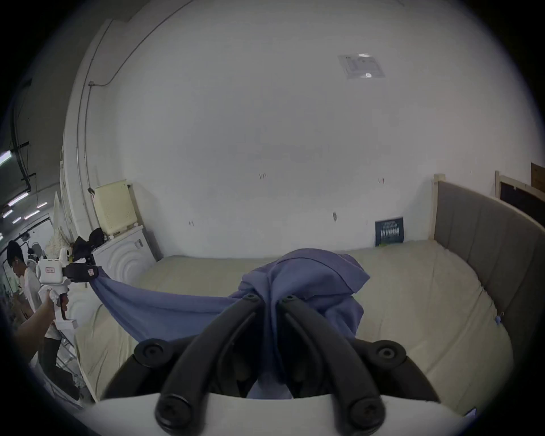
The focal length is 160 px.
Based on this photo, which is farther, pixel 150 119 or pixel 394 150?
pixel 150 119

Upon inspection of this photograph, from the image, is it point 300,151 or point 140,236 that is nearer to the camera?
point 300,151

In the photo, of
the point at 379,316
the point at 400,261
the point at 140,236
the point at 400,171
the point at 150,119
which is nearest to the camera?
the point at 379,316

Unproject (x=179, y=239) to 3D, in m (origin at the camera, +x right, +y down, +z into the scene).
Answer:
(-0.783, 0.175, 1.209)

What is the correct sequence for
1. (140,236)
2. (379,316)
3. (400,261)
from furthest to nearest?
1. (140,236)
2. (400,261)
3. (379,316)

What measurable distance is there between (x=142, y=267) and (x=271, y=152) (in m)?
1.434

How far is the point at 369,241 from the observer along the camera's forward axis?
0.782 meters

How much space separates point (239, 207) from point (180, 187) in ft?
1.641

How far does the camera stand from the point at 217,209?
0.989 m

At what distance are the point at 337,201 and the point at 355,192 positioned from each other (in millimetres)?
106

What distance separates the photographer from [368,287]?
0.500 m

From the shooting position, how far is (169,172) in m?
1.020

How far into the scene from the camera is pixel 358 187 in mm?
717

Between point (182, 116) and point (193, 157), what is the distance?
12.75 inches

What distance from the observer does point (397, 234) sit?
0.718m

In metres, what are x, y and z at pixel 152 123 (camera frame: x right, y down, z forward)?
(-0.995, -0.785, 0.931)

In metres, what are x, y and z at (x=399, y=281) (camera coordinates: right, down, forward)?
(0.478, 0.238, 0.455)

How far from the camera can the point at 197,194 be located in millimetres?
1001

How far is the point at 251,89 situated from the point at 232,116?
7.36 inches

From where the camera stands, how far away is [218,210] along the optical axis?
3.252 feet

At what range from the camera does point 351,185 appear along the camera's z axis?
72.6 cm

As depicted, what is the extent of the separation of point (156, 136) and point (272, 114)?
95.5 cm

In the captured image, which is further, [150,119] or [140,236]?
[140,236]
